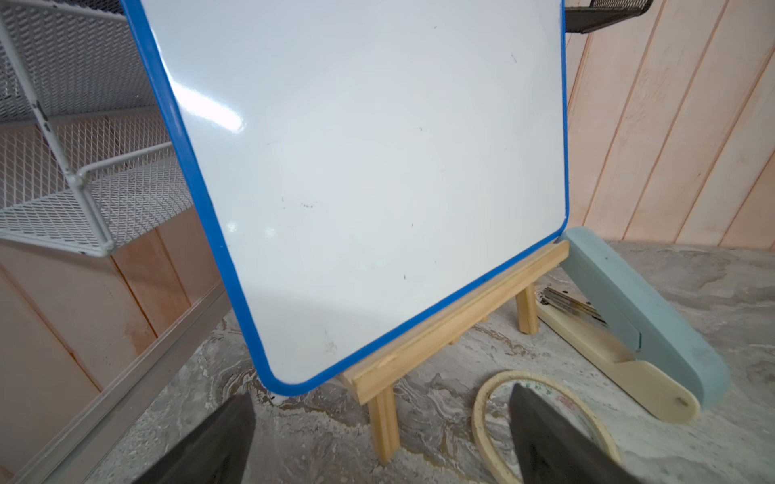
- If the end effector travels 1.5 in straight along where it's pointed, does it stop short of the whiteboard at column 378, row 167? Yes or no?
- yes
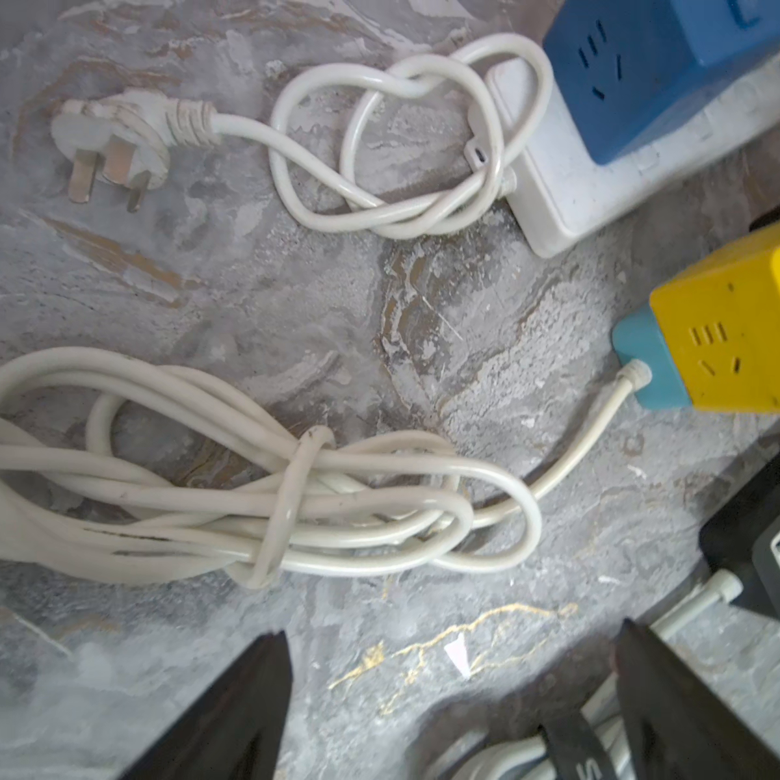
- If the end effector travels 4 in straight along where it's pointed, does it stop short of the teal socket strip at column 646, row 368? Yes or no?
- yes
